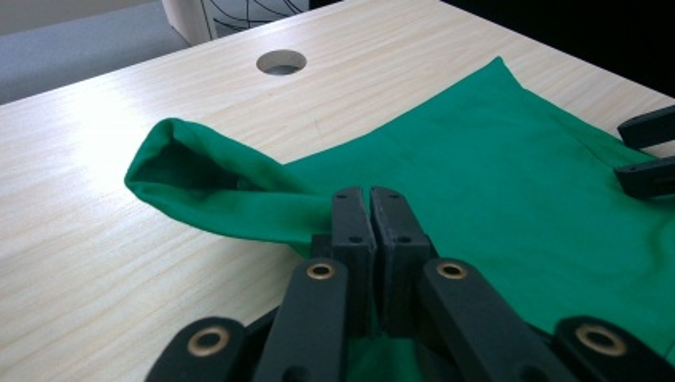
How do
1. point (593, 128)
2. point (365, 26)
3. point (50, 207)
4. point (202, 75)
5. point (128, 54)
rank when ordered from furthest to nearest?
1. point (128, 54)
2. point (365, 26)
3. point (202, 75)
4. point (593, 128)
5. point (50, 207)

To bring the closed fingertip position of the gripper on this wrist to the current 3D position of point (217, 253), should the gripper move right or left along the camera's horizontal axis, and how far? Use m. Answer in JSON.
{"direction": "left", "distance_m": 0.080}

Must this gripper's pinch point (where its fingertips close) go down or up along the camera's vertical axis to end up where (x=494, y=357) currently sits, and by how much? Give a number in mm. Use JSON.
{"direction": "down", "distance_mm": 17}

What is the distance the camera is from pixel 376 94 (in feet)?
1.018

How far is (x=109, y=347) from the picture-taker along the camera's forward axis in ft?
0.551

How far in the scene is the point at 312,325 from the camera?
0.185ft

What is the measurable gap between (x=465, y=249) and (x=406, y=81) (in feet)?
0.599

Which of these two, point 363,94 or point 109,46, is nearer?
point 363,94

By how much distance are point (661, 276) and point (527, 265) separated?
0.072 metres

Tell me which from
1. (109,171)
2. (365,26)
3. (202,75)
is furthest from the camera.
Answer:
(365,26)

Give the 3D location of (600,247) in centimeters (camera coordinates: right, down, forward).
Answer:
(15.9, 3.4, 20.6)

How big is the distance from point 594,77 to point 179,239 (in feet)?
1.298

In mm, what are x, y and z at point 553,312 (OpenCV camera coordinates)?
(113, 63, 179)

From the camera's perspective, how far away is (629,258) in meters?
0.201

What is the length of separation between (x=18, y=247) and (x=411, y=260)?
0.241 m

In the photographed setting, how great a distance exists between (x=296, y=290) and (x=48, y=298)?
0.192 meters

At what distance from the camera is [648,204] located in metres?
0.225

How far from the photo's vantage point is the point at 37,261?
19.8 cm

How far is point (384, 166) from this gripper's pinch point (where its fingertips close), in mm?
135

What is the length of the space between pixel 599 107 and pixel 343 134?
23.1 cm

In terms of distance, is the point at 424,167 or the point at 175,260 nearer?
the point at 175,260

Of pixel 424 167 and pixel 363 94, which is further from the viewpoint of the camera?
pixel 363 94

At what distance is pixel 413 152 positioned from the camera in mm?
256

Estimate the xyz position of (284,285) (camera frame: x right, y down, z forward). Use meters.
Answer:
(-0.029, 0.052, 0.191)

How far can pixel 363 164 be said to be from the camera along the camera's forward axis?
24.4 cm

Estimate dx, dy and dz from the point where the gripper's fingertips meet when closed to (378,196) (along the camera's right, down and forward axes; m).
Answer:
(0.004, -0.006, 0.001)

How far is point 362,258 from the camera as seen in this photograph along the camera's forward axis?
3.13 inches
